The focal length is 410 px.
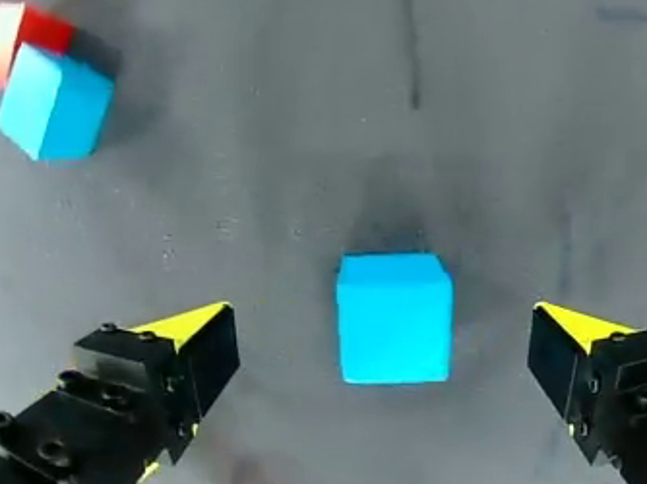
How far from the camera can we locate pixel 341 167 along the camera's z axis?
12.5cm

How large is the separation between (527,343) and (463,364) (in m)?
0.024

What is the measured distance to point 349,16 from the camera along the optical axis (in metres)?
0.114

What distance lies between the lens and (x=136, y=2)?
4.84 inches

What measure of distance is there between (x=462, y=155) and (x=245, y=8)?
0.086 m

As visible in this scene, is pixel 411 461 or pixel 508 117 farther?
pixel 411 461

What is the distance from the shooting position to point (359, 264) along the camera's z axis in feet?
0.391

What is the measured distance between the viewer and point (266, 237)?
0.438ft

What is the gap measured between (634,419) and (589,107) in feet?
0.336

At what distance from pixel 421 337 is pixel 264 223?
2.43 inches

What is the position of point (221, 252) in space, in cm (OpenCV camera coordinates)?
(-3.5, 0.4, 13.7)

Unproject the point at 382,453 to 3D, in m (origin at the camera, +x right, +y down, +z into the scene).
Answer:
(0.019, 0.086, 0.148)

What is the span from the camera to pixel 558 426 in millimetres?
137

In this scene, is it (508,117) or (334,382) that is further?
(334,382)

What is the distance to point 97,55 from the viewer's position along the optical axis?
0.424 feet

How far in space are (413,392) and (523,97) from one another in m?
0.108

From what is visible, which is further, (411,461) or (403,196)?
(411,461)

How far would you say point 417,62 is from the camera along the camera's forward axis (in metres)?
0.114

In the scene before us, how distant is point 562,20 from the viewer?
10.3 centimetres

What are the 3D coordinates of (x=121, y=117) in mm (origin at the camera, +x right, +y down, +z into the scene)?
(-76, -41, 133)

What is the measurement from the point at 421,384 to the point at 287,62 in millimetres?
118
